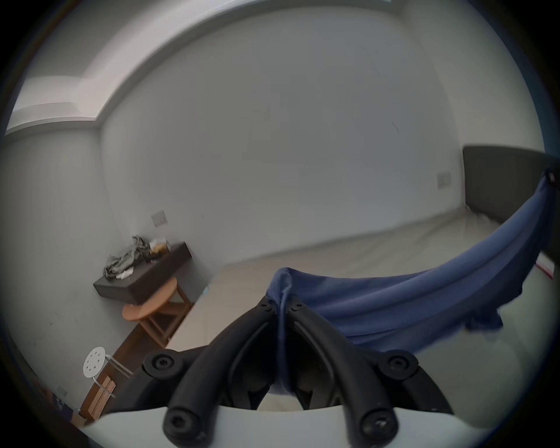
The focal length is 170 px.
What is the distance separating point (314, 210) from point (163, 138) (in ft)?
3.886

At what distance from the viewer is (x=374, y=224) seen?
0.949 metres

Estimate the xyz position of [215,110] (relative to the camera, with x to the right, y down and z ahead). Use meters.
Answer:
(-0.402, -0.707, 0.824)

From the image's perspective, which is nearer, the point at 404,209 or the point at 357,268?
the point at 357,268

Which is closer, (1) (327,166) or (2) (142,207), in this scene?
(1) (327,166)

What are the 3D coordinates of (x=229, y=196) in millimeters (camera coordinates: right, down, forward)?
(-318, -176, 994)

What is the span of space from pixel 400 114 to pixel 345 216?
78.1 centimetres

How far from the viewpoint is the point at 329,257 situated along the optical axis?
86.2 centimetres

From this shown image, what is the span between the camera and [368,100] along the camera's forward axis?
711mm

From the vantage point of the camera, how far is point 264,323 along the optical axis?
0.079m

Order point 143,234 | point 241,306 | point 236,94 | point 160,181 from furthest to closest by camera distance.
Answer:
point 143,234 → point 160,181 → point 236,94 → point 241,306

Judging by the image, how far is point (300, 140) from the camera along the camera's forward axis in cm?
84.4

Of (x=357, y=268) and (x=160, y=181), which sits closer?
(x=357, y=268)

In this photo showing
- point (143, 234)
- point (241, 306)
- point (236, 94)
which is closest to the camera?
point (241, 306)

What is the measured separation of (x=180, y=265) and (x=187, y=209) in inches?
16.12

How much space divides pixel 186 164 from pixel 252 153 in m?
0.471

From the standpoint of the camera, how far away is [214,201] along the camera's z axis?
1.016 meters

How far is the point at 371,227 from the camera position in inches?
37.73

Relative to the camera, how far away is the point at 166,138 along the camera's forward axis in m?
0.901

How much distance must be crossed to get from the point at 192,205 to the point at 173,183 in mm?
230

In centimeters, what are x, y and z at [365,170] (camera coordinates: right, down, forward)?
(49.6, -31.6, 85.5)

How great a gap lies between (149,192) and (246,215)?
86.4 centimetres

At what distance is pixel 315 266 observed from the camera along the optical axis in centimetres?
82.9
